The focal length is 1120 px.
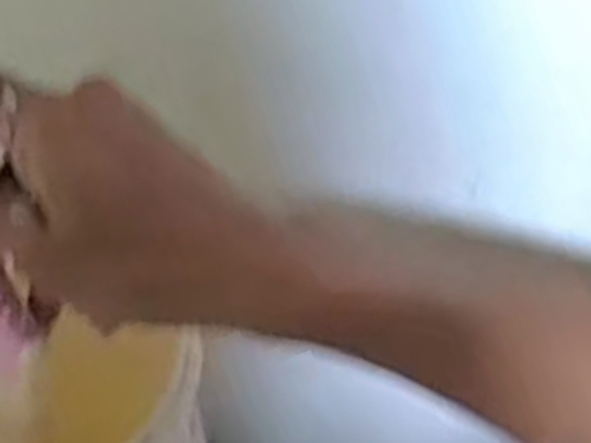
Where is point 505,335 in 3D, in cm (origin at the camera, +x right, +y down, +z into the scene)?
(6.3, 3.4, 34.6)

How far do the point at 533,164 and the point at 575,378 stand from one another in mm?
135

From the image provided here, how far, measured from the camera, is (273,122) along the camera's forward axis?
0.477 meters

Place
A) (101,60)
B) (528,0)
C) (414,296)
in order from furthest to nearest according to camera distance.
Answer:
(101,60)
(528,0)
(414,296)

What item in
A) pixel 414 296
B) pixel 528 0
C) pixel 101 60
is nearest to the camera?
pixel 414 296

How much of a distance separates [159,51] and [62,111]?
13.4cm

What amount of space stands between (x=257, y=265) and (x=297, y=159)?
141 mm

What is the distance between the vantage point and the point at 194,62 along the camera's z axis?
48.3cm

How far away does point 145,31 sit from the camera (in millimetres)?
487

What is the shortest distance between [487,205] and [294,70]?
3.88 inches

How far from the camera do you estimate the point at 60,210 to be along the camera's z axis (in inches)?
13.96

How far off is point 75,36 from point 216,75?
7.3 cm

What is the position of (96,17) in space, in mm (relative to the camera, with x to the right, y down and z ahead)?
(-88, -91, 494)

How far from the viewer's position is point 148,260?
34.7 centimetres

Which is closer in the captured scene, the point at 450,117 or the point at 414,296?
the point at 414,296

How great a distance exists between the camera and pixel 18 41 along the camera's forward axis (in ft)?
1.682

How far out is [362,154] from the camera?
1.563 ft

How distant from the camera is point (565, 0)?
0.428 m

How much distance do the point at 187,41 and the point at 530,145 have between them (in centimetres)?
14.9

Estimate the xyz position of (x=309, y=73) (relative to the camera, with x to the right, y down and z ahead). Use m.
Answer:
(0.006, -0.061, 0.462)

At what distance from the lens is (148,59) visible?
0.493 m

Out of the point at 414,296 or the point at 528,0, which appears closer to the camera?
the point at 414,296

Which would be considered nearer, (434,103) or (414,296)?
(414,296)
